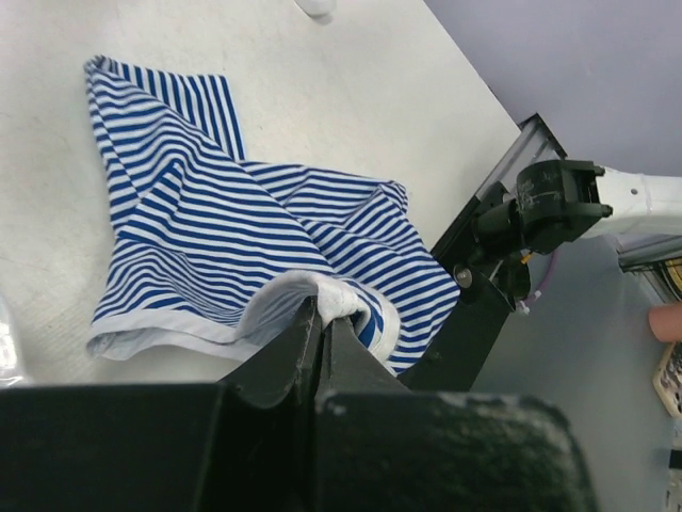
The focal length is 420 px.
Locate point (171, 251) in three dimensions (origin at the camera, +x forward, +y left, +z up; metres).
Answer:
(0.315, 0.127, 0.007)

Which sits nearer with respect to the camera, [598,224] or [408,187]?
[598,224]

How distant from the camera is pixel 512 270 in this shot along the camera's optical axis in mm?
548

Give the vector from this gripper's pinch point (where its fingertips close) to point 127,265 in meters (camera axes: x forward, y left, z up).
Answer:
(0.141, 0.142, 0.014)

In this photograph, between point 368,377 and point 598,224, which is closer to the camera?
point 368,377

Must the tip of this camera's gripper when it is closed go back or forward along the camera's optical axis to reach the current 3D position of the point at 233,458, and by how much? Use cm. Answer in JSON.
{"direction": "back", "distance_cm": 10.6}

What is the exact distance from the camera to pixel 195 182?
34.4cm

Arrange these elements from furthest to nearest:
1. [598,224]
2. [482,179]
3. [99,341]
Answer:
[482,179]
[598,224]
[99,341]

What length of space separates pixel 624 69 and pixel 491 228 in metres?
0.344

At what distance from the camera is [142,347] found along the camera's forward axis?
0.260 m

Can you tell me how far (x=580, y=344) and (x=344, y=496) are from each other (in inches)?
26.38

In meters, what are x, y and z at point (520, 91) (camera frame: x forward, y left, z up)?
(0.695, -0.304, 0.283)

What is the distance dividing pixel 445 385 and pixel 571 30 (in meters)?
0.544

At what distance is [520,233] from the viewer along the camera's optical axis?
46.6 cm

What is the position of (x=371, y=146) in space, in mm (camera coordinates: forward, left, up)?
(492, -38, 134)

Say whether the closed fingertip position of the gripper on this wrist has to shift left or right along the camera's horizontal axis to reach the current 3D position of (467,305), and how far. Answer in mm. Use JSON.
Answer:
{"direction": "right", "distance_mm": 157}

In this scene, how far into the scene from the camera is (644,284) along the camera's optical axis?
74.8 cm

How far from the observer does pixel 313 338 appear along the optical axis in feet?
0.342

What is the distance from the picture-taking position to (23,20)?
333mm

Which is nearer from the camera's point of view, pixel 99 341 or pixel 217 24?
pixel 99 341

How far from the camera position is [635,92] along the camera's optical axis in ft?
1.993

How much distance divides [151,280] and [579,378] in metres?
0.560

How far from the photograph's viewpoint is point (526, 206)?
0.441 meters

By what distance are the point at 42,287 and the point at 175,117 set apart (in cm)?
16.7

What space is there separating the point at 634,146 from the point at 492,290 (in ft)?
1.222

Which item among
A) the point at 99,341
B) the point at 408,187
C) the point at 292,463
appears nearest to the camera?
the point at 292,463

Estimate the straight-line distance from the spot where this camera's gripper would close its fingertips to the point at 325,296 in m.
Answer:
0.019
